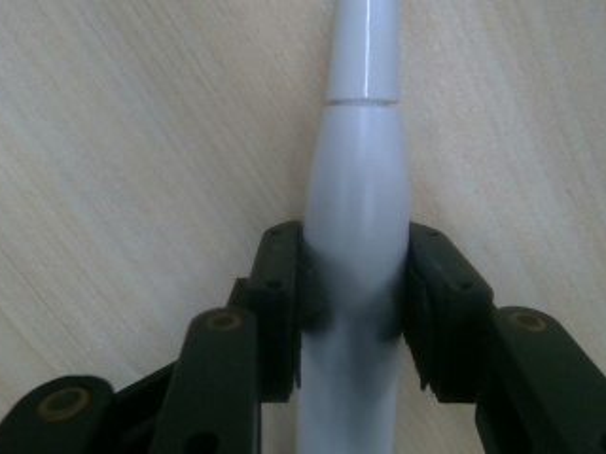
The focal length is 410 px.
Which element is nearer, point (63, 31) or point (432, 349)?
point (432, 349)

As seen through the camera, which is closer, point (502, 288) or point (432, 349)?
point (432, 349)

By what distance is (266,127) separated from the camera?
0.107 m

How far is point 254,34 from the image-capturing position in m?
0.101

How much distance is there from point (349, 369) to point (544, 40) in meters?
0.091

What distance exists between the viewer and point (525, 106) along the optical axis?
10.3cm

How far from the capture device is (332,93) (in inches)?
3.09

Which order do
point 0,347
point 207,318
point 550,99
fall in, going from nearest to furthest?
point 207,318 < point 550,99 < point 0,347

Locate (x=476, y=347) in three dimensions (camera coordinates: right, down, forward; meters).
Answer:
(0.031, 0.021, 0.072)

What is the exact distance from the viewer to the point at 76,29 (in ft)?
0.335

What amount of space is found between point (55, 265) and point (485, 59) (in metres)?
0.129

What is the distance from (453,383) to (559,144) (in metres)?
0.070

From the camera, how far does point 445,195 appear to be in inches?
4.31

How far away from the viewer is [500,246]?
0.369 ft

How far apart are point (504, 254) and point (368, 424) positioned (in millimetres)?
60

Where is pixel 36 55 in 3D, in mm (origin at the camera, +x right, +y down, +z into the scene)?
(-67, -43, 104)

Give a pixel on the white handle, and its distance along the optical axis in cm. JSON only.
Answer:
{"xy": [356, 235], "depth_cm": 8.0}

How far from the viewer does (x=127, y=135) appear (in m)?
0.109
